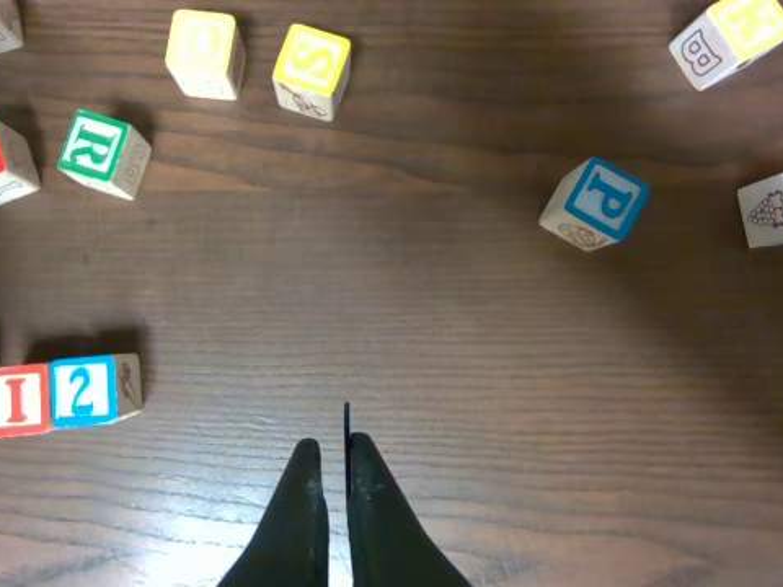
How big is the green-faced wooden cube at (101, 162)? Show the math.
Actual size: about 3.4 cm
Edge pixels: (93, 188), (117, 120)
Size in pixels = sqrt((117 - 93)^2 + (188 - 120)^2) = 72 px
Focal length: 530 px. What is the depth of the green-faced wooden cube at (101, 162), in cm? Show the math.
Depth = focal length * actual size / size in pixels = 530 * 3.4 / 72 = 25.0 cm
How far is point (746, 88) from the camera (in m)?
0.269
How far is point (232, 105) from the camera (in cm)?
27.6
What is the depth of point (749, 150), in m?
0.265
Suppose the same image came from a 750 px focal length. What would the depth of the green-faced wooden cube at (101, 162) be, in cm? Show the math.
Depth = focal length * actual size / size in pixels = 750 * 3.4 / 72 = 35.4 cm
